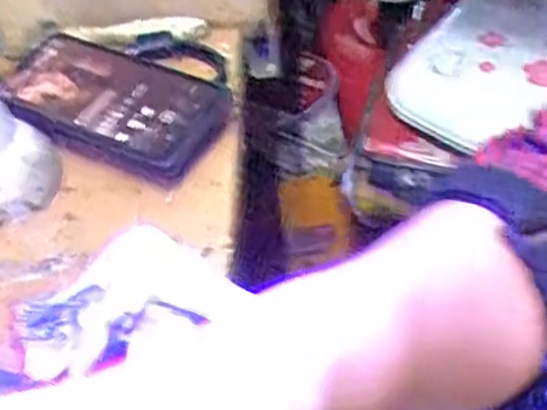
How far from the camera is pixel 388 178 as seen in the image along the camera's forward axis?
0.715 m

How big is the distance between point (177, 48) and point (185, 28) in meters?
0.028

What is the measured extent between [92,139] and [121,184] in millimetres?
35

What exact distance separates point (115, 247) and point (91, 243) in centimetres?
1.7

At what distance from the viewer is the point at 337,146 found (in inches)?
38.05

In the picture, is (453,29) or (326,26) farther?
(326,26)

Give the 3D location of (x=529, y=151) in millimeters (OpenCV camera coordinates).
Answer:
(89, -19, 263)

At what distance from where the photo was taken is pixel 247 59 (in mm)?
595

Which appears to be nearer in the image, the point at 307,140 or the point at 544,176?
the point at 544,176

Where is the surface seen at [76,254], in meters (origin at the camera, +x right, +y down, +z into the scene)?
(-0.110, 0.028, 0.435)

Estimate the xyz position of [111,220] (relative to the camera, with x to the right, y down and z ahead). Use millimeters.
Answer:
(-93, 9, 446)

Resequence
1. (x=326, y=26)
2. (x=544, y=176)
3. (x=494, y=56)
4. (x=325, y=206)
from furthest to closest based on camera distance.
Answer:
(x=326, y=26) → (x=325, y=206) → (x=494, y=56) → (x=544, y=176)

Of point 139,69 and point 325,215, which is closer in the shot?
point 139,69

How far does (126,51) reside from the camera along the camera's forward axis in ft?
1.750

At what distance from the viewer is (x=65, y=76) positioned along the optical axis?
51.0 cm

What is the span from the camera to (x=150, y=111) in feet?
1.564

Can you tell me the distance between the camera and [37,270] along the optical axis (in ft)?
1.412

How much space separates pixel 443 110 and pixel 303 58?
356 millimetres

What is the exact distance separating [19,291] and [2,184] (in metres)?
0.064

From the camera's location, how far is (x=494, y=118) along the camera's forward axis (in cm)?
74.6

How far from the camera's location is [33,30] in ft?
1.843

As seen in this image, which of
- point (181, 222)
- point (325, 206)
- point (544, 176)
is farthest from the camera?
point (325, 206)

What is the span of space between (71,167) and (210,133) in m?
0.089
